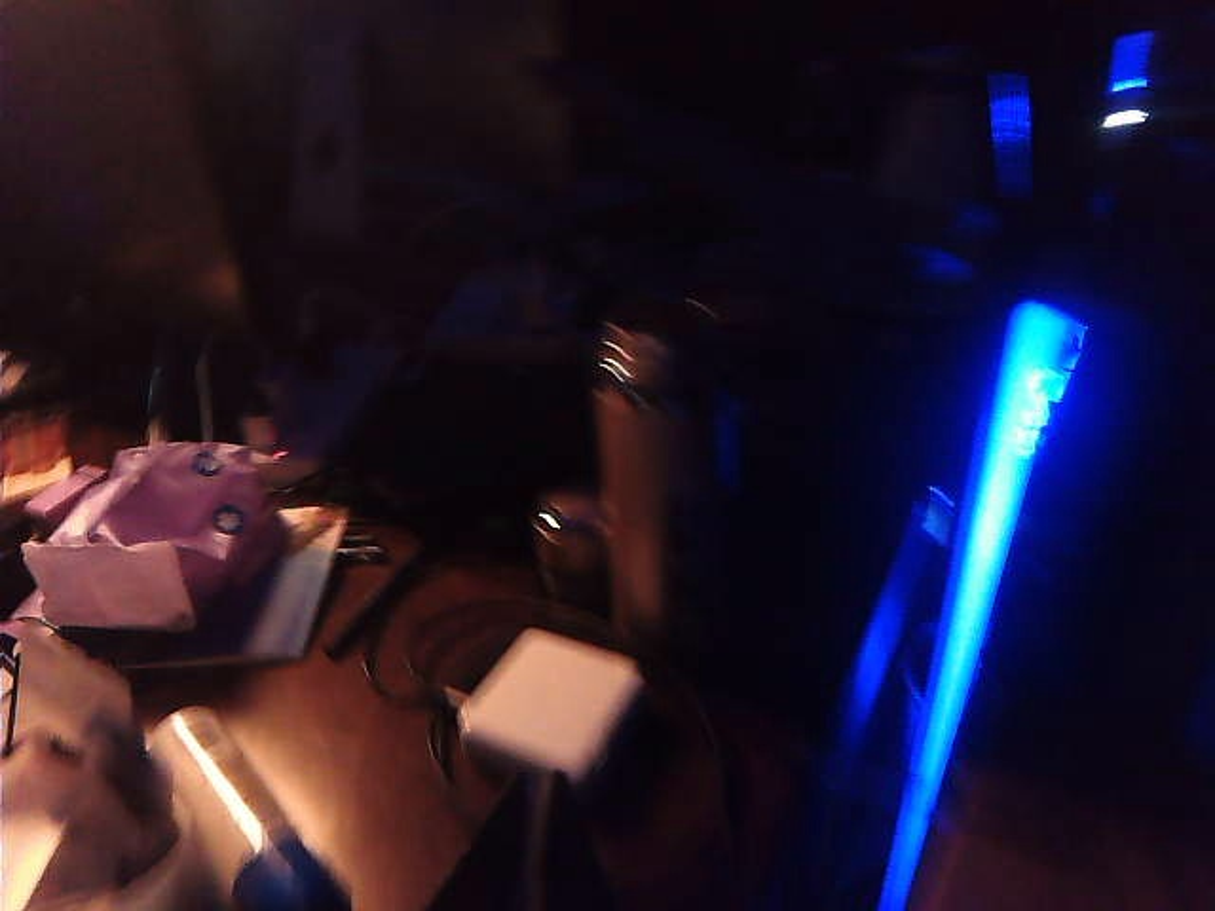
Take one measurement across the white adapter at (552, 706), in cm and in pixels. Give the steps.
Actual span ≈ 8.3 cm
Opposite edges: (481, 684), (617, 726)
Span in pixels = sqrt((617 - 481)^2 + (726 - 684)^2) = 142 px
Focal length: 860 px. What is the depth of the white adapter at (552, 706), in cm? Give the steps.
Depth = focal length * actual span / span in pixels = 860 * 8.3 / 142 = 50.3 cm
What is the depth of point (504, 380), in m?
0.840
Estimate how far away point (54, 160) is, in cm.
67.2
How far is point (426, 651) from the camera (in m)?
0.550
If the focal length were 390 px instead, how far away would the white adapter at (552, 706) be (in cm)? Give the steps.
Depth = focal length * actual span / span in pixels = 390 * 8.3 / 142 = 22.8 cm
